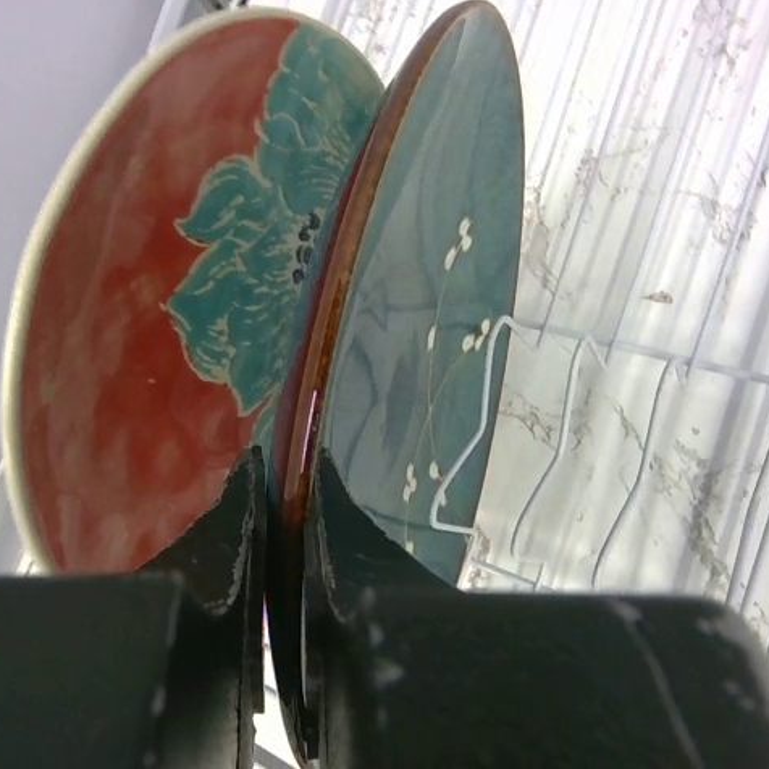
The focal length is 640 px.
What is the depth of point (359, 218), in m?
0.105
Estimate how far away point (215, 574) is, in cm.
7.7
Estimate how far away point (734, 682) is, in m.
0.031
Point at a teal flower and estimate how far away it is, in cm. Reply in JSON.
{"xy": [264, 207], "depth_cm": 22.3}
